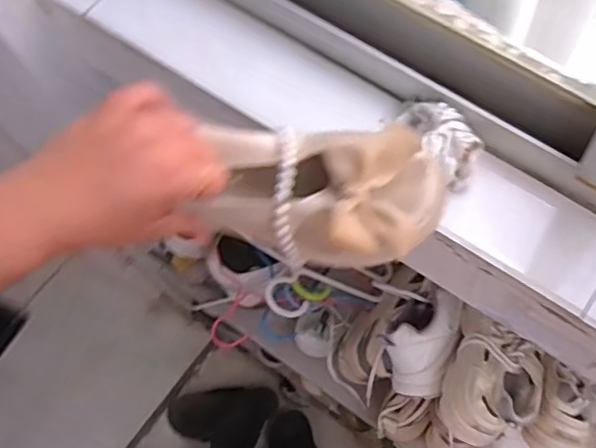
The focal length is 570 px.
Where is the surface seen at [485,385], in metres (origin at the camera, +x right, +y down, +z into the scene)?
(0.215, 0.187, 0.620)

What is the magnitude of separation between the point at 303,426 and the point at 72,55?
92.0 cm

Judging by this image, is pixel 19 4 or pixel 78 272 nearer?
pixel 19 4

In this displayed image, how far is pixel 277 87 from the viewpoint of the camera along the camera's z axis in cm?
75.3

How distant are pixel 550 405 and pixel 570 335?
15.8cm

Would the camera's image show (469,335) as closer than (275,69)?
Yes

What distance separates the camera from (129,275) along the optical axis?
1.56 m

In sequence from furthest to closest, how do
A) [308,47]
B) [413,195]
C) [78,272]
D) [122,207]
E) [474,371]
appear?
[78,272], [308,47], [474,371], [413,195], [122,207]

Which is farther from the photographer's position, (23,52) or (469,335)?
(23,52)

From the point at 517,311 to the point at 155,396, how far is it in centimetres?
113.3

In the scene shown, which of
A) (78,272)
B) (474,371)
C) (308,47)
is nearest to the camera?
(474,371)

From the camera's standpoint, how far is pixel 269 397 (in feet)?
4.57

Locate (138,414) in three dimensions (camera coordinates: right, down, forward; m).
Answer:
(-0.380, 0.469, 1.445)

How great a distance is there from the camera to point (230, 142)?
0.44m

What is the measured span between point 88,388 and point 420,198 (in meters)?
1.28

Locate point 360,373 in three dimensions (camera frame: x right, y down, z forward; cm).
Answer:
(9.1, 22.1, 82.7)

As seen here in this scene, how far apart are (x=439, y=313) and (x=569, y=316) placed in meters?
0.24

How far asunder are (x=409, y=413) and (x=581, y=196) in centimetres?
41.4

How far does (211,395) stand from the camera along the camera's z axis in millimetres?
1452

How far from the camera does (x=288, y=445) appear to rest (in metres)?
1.33

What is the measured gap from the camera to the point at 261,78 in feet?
2.47

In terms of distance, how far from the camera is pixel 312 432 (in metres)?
1.34

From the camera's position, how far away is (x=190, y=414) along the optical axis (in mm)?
1437
